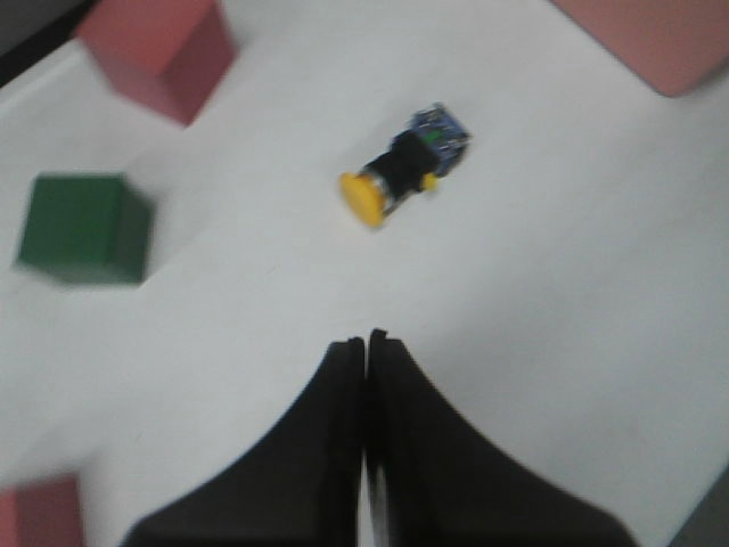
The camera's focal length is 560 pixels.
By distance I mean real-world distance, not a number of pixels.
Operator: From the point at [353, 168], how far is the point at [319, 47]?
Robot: 9.3 cm.
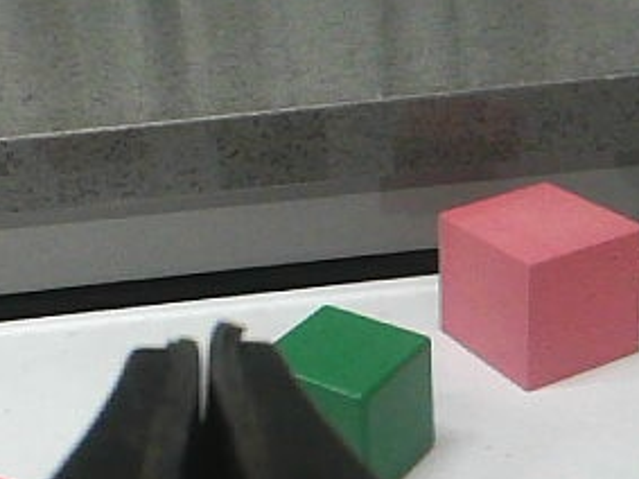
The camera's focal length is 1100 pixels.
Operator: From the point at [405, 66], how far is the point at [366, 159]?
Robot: 6.4 cm.
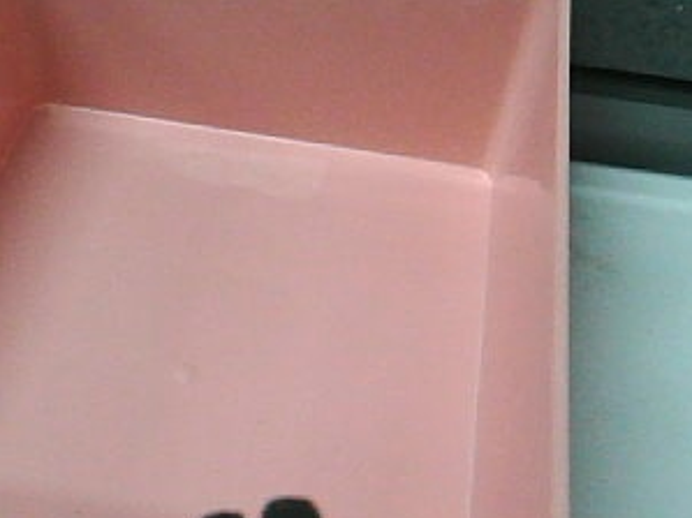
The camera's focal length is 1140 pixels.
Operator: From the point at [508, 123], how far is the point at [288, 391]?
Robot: 16.2 cm.
